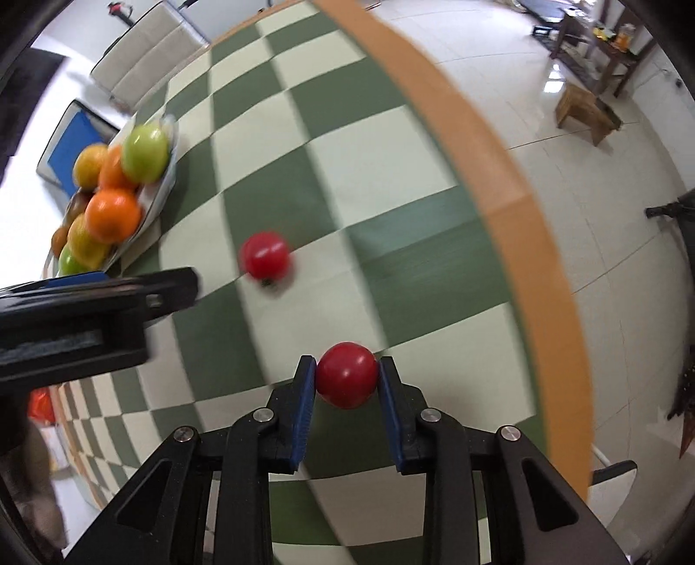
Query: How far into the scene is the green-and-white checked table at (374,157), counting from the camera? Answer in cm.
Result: 15.6cm
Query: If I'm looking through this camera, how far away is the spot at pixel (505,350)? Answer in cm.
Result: 12.9cm
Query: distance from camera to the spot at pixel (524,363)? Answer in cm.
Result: 12.6cm
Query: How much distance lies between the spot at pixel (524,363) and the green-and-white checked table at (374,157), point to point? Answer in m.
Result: 0.156m
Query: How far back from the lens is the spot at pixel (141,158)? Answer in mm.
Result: 161mm
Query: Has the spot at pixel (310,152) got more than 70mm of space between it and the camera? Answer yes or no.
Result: yes
